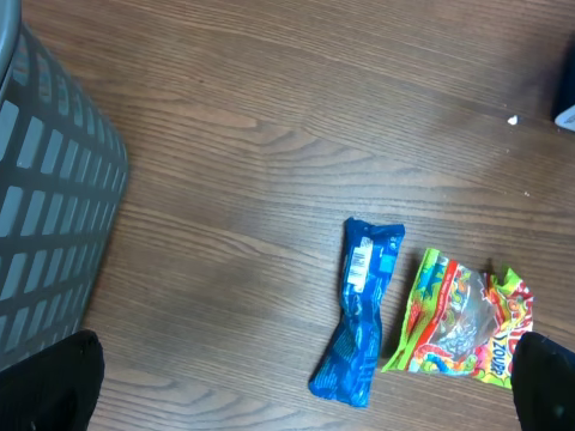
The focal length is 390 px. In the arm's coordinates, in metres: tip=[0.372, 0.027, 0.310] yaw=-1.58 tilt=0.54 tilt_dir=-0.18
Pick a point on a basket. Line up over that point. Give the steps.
Basket: pixel (22, 156)
Going straight down, the gripper lands at: (270, 269)
Offset right in the image: about -0.134 m
Offset up in the image: about 0.071 m
Image right, in the arm's axes = (cos(yaw), sin(yaw)) = (cos(-1.58), sin(-1.58)) = (-0.009, -1.000)
Image up, in the arm's axes = (-sin(yaw), cos(yaw)) = (1.000, -0.009)
Move = offset right * image right + offset up * image up = -0.134 * (-0.009, -1.000) + 0.071 * (1.000, -0.009) = (0.072, 0.133) m
Goal = tip + move = (0.372, 0.027) + (0.072, 0.133) = (0.444, 0.160) m
Distance to move = sqrt(0.072^2 + 0.133^2) = 0.151 m
Lined up before moving (within 0.02 m)? 0.151 >= 0.02, so no
